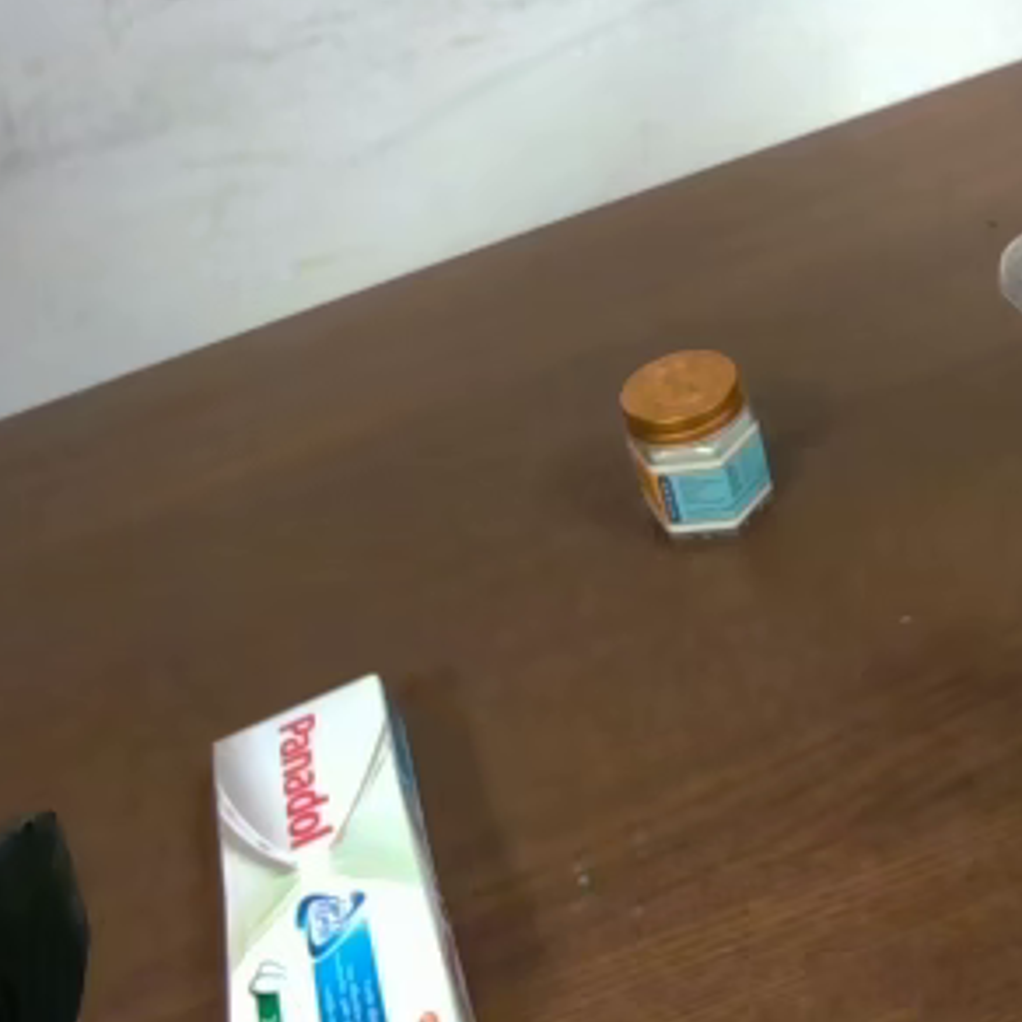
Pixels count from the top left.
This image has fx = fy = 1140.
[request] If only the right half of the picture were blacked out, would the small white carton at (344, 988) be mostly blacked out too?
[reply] No
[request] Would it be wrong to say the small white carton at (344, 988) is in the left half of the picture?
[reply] No
